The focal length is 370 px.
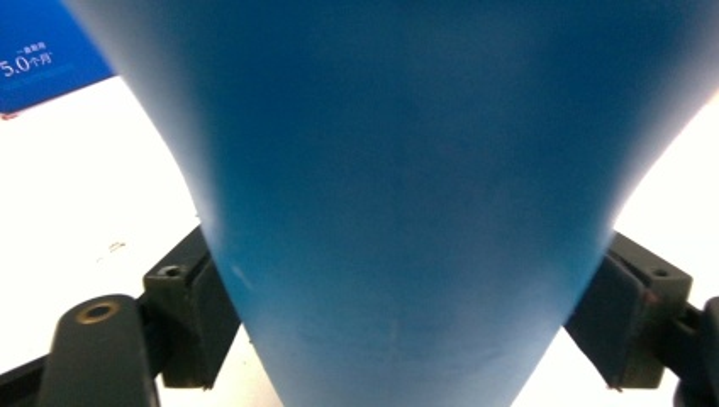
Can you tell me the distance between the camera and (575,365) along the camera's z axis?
0.474 feet

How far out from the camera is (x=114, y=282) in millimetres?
179

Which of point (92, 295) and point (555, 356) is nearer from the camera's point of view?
point (555, 356)

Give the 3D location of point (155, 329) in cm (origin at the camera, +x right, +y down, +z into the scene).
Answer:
(-3.7, 2.3, 6.6)

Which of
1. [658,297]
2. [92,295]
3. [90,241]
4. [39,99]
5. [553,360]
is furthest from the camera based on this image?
[39,99]

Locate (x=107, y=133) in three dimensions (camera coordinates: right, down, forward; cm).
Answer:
(-17.9, -5.0, 26.1)

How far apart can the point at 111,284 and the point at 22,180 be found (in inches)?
4.67

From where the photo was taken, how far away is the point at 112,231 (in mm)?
200

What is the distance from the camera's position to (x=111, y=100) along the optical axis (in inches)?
11.42

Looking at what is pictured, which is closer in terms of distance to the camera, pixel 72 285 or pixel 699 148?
pixel 72 285

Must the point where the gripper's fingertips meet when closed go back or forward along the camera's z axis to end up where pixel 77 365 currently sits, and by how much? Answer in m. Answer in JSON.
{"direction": "back", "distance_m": 0.062}

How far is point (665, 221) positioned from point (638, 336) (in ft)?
0.537

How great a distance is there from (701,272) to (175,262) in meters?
0.218

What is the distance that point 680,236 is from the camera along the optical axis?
18.3 centimetres

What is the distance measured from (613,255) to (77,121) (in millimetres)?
336

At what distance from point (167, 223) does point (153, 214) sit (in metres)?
0.012

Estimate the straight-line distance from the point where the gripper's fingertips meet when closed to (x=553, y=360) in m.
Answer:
0.096

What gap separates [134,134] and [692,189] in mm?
350

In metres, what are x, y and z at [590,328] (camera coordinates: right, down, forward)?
(0.049, 0.026, 0.077)

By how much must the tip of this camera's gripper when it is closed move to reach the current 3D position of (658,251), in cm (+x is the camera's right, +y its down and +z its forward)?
(13.7, 1.7, 6.5)

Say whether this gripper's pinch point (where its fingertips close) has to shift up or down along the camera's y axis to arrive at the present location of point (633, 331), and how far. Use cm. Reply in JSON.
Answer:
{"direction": "down", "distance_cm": 1.7}

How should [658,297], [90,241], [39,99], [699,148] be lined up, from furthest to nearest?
[39,99] → [699,148] → [90,241] → [658,297]

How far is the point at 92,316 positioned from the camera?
2.43 inches

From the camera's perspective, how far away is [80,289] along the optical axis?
17.7 centimetres

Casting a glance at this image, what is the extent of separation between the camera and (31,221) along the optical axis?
20.8cm

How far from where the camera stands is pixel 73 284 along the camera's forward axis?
0.179m

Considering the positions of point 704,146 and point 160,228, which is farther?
point 704,146
